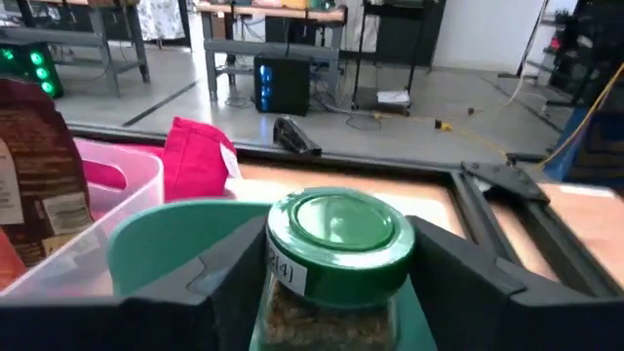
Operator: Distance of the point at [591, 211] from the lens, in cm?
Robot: Somewhere near 29.5 centimetres.
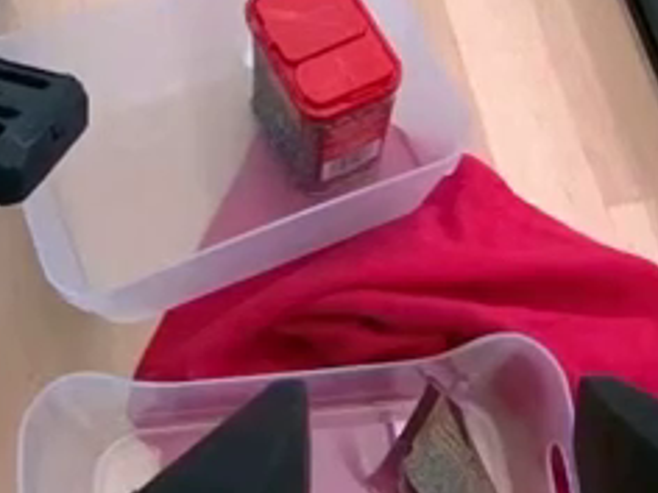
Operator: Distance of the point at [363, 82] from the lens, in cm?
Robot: Somewhere near 37.2 centimetres.
